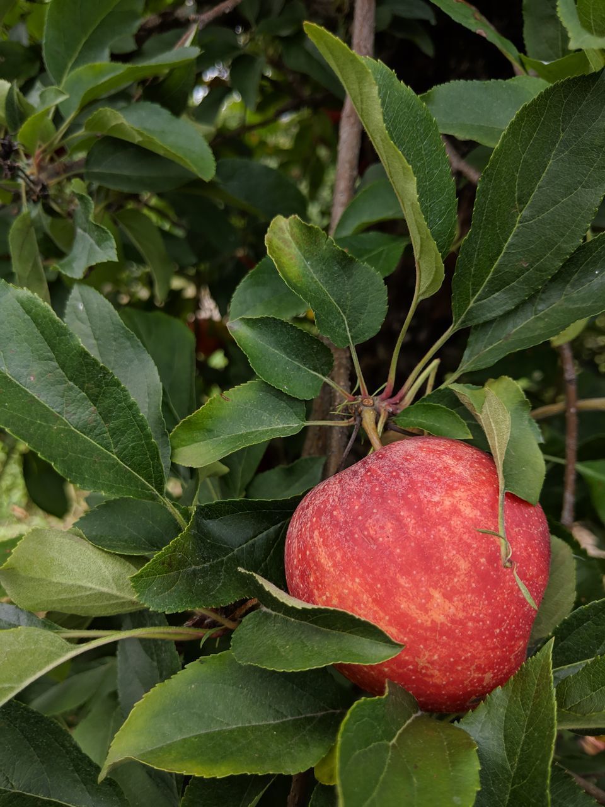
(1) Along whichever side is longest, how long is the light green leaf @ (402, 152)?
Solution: About 8.6 cm.
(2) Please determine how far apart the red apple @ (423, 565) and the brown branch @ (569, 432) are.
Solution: I'd say 16.2 cm.
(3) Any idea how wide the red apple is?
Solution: Around 7.1 cm across.
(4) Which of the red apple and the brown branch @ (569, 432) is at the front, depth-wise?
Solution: It looks like the red apple is nearer.
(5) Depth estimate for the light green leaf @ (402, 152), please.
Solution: 29.7 cm, roughly.
